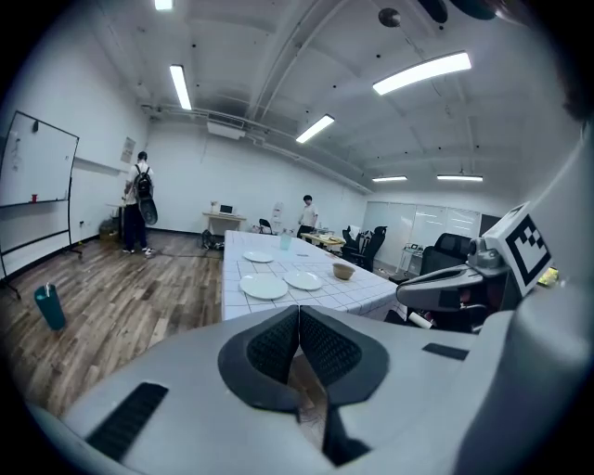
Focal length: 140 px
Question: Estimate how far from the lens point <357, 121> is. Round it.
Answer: around 281 cm

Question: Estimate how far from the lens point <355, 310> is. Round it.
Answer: around 40 cm

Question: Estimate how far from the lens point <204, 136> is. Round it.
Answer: around 299 cm

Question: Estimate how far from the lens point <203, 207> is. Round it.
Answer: around 335 cm

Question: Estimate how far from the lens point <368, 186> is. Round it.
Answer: around 542 cm

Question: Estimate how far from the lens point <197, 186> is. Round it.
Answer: around 319 cm

